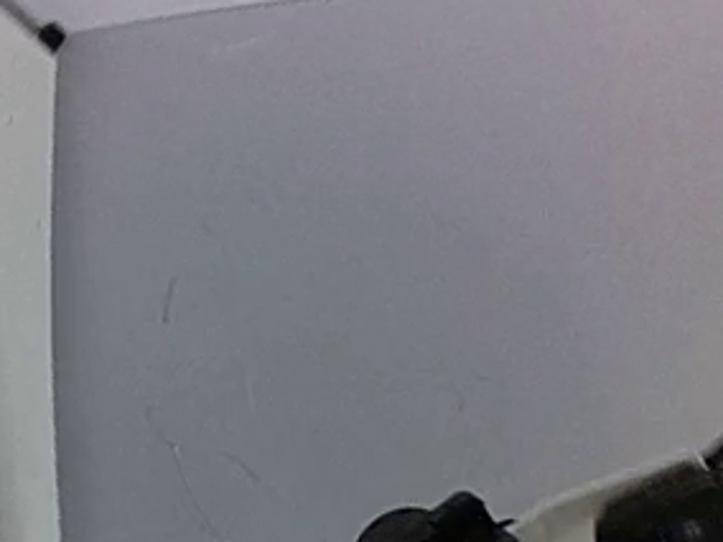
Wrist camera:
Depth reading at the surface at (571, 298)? 78.9 centimeters
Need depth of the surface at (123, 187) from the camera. 85.8 centimeters
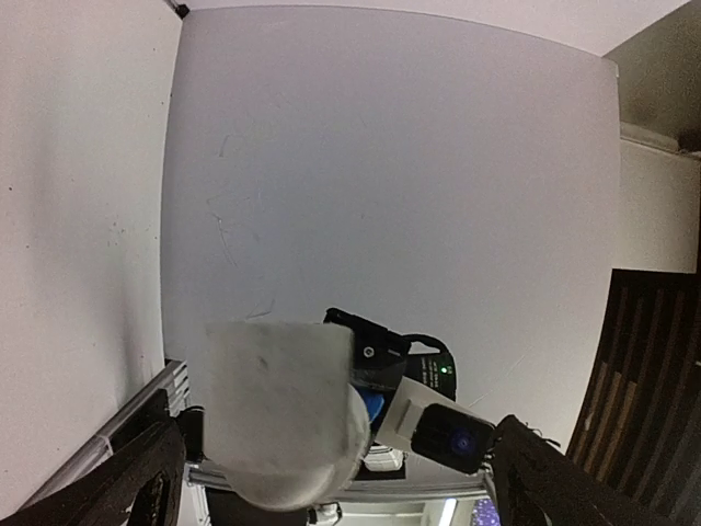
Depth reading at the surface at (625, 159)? 118.0 centimeters
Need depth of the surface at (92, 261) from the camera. 44.1 centimeters
